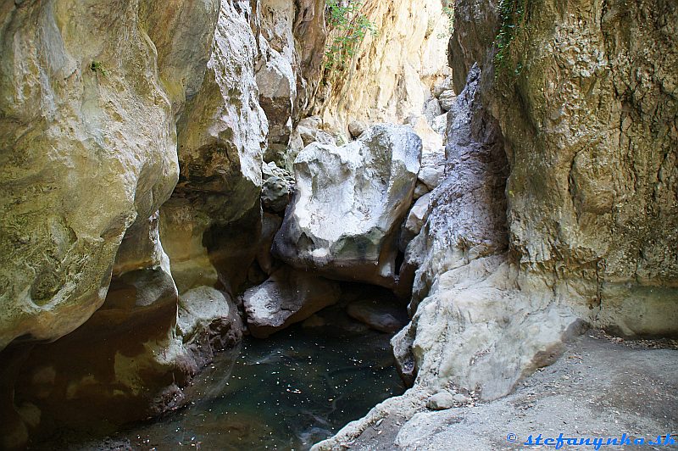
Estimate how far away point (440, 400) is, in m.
3.795
